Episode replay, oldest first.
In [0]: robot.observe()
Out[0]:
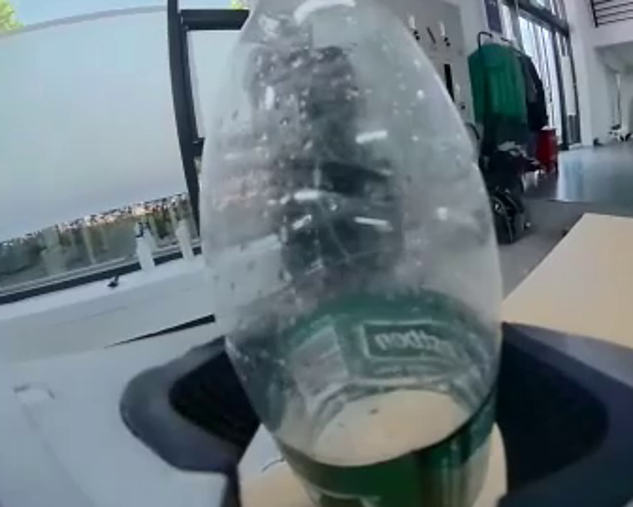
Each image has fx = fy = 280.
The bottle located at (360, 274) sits 0.05 m from the camera.
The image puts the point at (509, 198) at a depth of 1.72 m.
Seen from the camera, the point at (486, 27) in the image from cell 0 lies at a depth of 1.86 m.
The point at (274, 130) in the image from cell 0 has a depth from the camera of 0.05 m.
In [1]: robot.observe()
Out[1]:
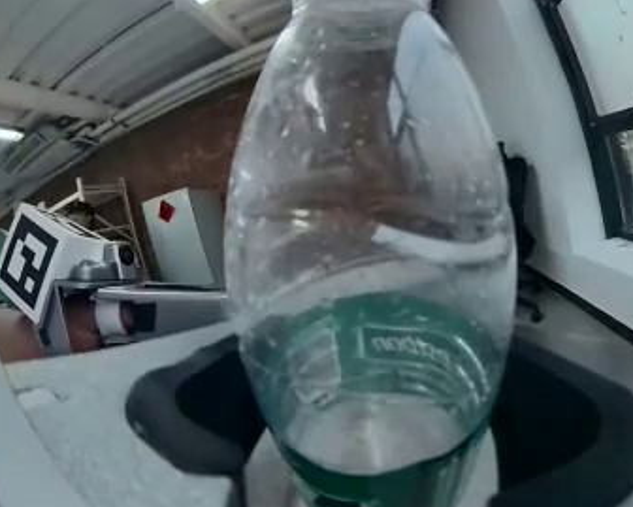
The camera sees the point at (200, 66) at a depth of 2.46 m.
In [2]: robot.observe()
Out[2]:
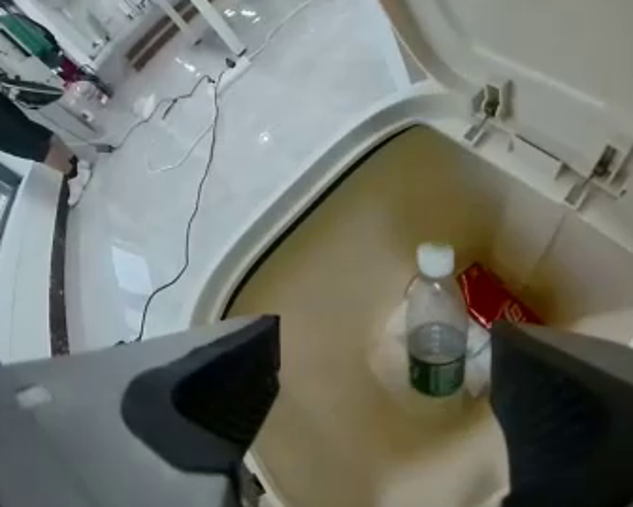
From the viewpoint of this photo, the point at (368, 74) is 0.70 m away.
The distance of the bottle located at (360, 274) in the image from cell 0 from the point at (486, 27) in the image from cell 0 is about 3.18 m.
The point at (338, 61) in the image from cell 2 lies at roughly 0.79 m from the camera.
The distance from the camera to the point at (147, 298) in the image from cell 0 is 1.55 m.
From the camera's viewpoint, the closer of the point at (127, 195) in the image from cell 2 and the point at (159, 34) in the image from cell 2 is the point at (127, 195) in the image from cell 2.
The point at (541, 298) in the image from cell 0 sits 0.22 m from the camera.
